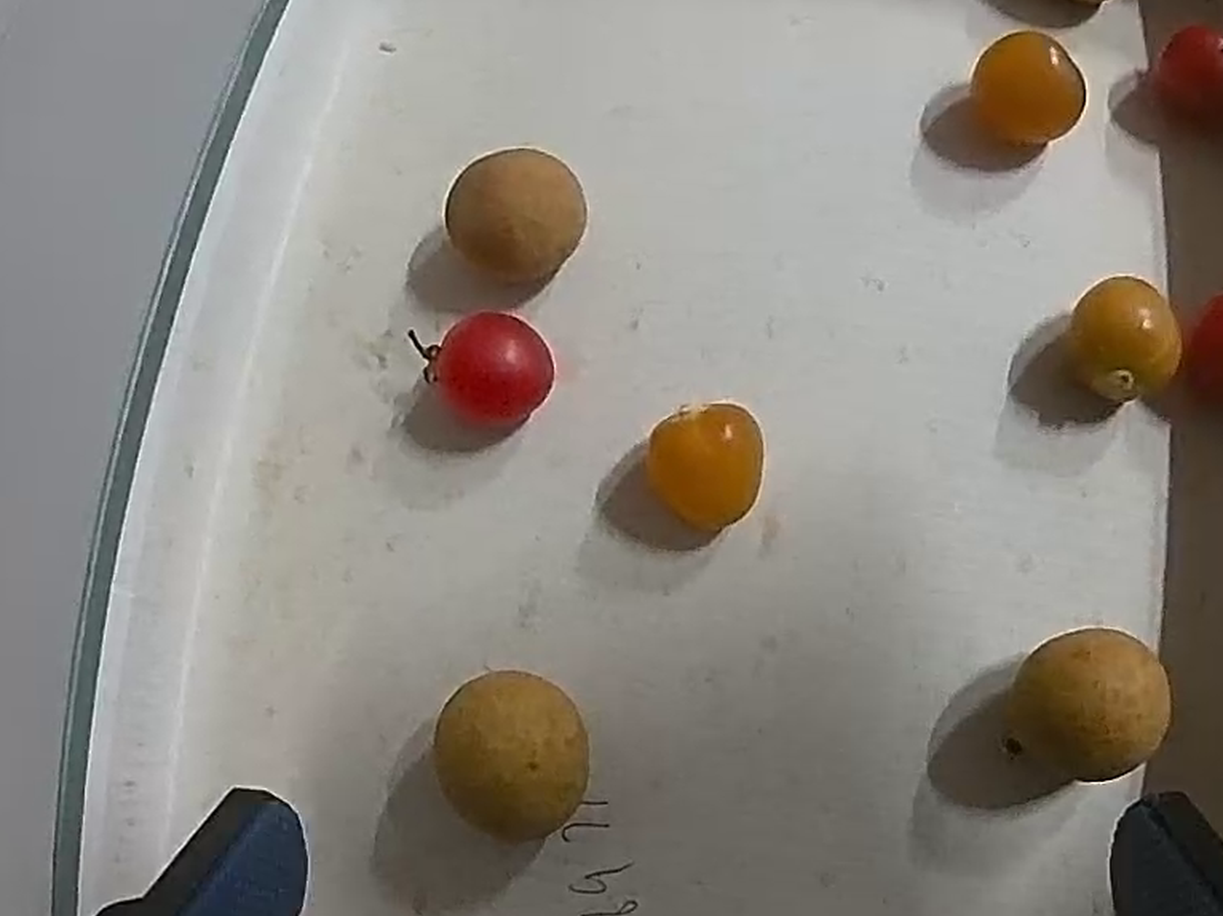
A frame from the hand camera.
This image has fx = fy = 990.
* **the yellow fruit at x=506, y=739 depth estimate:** 145 mm.
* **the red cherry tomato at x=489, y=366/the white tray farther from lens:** The white tray.
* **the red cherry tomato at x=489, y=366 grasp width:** 19 mm.
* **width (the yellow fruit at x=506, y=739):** 24 mm.
